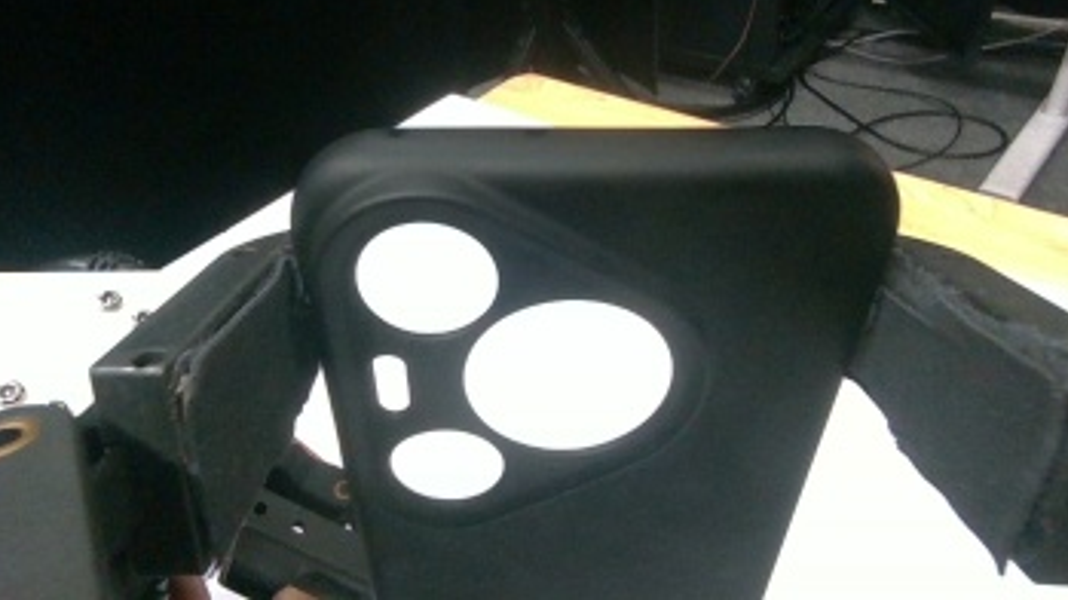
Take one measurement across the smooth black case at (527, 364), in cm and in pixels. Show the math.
Actual span ≈ 7.0 cm
Edges: (326, 366), (847, 363)
Span in pixels = √((847 - 326)² + (366 - 363)²) = 521 px
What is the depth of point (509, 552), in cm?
10.3
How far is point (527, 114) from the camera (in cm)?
61.8
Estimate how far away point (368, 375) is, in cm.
8.8
